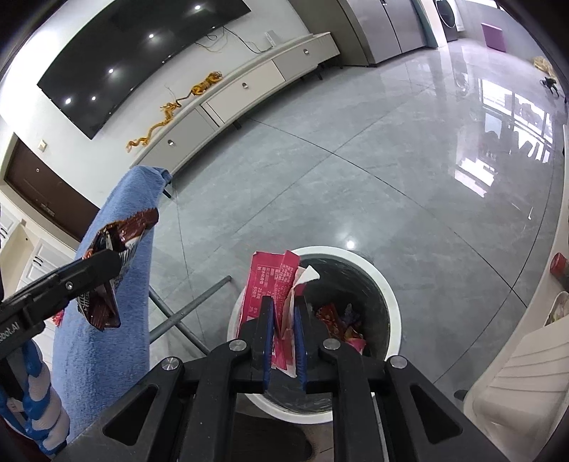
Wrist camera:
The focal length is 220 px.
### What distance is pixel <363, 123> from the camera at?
Approximately 84.0 cm.

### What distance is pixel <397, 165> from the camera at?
Approximately 63.9 cm.

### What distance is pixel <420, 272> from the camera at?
Approximately 45.7 cm.

